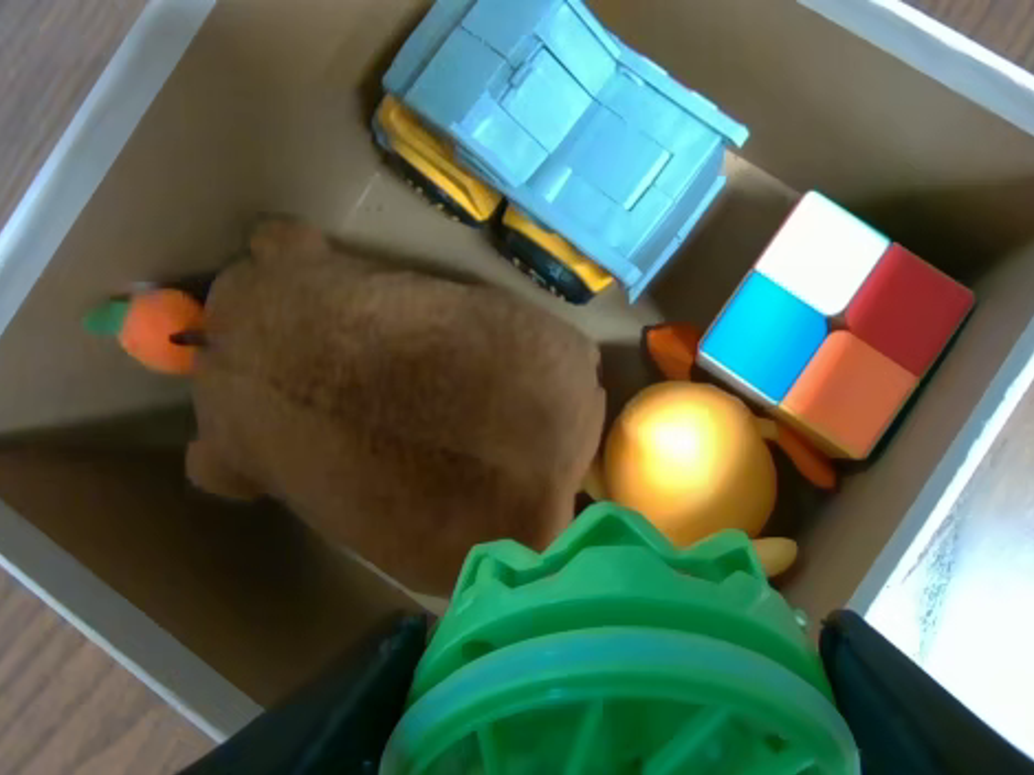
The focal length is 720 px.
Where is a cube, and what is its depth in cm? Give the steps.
Location: (845, 399)
Edges: (816, 442), (877, 351)
Span in the image = sqrt((877 - 816)**2 + (442 - 351)**2) = 110 px
Actual span ~ 2.6 cm
Depth = focal length * actual span / span in the image = 720 * 2.6 / 110 = 17.0 cm
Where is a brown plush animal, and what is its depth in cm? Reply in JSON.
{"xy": [399, 393], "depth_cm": 15.1}
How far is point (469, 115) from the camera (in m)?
0.164
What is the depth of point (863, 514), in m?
0.153
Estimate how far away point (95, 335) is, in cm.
17.7
